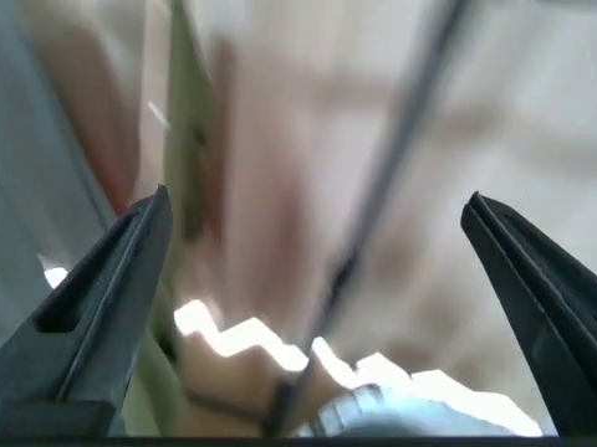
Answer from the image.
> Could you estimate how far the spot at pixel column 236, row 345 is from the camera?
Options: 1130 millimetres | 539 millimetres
1130 millimetres
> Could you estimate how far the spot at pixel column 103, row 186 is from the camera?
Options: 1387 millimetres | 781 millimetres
781 millimetres
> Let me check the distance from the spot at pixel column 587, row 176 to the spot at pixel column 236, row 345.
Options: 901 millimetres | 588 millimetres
901 millimetres
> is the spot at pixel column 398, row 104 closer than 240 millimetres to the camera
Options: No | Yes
No
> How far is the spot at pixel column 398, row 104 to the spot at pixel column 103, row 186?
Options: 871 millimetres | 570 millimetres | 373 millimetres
570 millimetres
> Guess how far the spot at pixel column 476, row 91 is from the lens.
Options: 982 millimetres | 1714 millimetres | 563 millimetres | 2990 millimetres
563 millimetres
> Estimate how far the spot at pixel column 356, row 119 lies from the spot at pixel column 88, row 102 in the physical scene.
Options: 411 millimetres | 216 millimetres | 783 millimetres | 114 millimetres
411 millimetres
